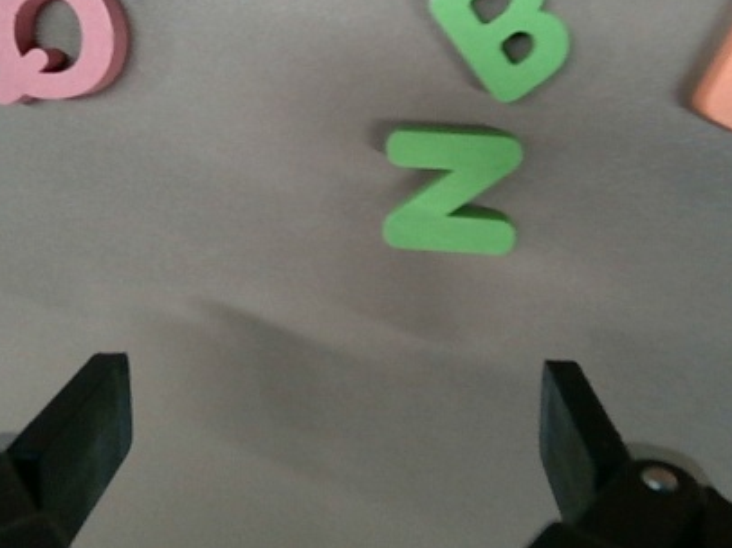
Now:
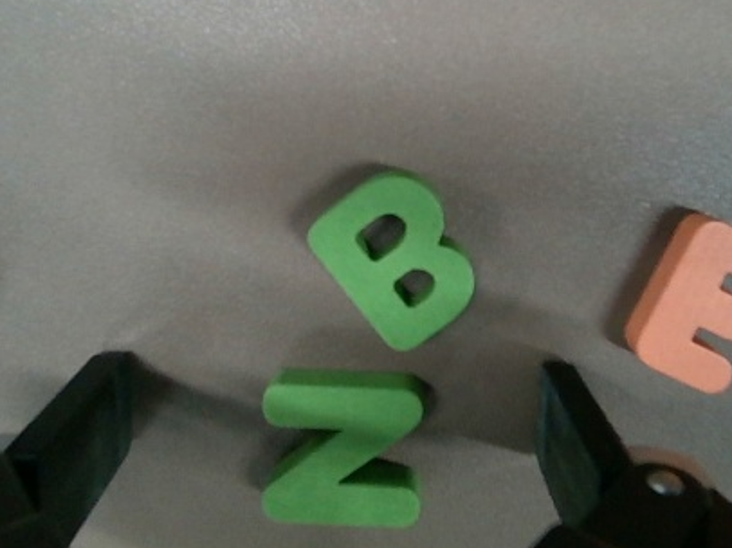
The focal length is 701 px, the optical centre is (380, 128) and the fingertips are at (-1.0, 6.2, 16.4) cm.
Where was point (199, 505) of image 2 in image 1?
[330, 236]
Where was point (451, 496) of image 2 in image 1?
[540, 236]
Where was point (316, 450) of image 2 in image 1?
[429, 187]
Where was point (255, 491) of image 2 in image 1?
[377, 221]
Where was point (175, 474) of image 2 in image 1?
[312, 210]
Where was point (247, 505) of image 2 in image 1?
[371, 233]
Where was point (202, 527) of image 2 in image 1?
[332, 254]
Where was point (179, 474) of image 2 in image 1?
[315, 210]
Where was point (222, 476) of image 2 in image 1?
[350, 212]
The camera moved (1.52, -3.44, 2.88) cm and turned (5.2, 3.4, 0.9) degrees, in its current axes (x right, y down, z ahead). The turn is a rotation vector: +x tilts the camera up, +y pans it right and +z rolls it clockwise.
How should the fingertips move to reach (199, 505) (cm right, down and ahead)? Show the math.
In image 1: (330, 236)
Lens distortion: small
Without the rotation = (330, 236) rotated by (-5.2, -3.4, -0.9) degrees = (289, 304)
Shift in y = 304 - 505 = -201 px
Pixels from centre = 304 - 128 = 176 px
Depth = (focal length · move down - pixels from centre · move ahead) / shift = (701 · (-3.44) - 176 · 2.88) / (-201) = (-2411.44 - 506.88) / (-201) = -2918.32 / (-201) = 14.5 cm
Right of the camera = (x - centre x) · depth / focal length = (199 - 380) · 14.5 / 701 = -3.7 cm
Down from the camera = (y - centre y) · depth / focal length = (505 - 128) · 14.5 / 701 = 7.8 cm
Offset = (right, down, depth) - fingertips = (-3.7, 7.8, 14.5) - (-1.0, 6.2, 16.4) = (-2.7, 1.6, -1.9) cm
Is that point where the fingertips would close? maybe
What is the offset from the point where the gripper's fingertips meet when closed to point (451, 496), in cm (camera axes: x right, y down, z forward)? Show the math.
In image 1: (540, 236)
Lens distortion: small
Without the rotation = (540, 236) rotated by (-5.2, -3.4, -0.9) degrees = (501, 298)
Shift in y = 298 - 496 = -198 px
Pixels from centre = 298 - 128 = 170 px
Depth = (focal length · move down - pixels from centre · move ahead) / shift = (701 · (-3.44) - 170 · 2.88) / (-198) = (-2411.44 - 489.6) / (-198) = -2901.04 / (-198) = 14.7 cm
Right of the camera = (x - centre x) · depth / focal length = (451 - 380) · 14.7 / 701 = 1.5 cm
Down from the camera = (y - centre y) · depth / focal length = (496 - 128) · 14.7 / 701 = 7.7 cm
Offset = (right, down, depth) - fingertips = (1.5, 7.7, 14.7) - (-1.0, 6.2, 16.4) = (2.5, 1.5, -1.7) cm
Is that point where the fingertips would close? maybe
